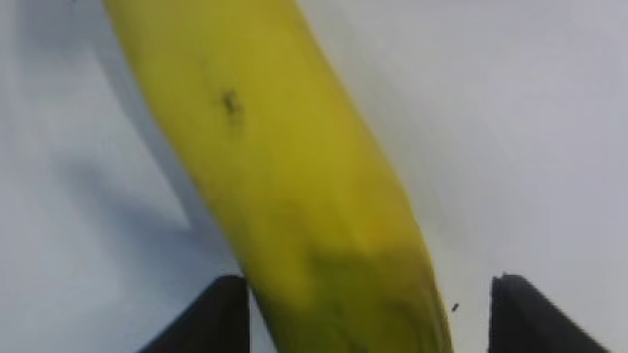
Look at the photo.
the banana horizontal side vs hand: left
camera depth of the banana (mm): 106
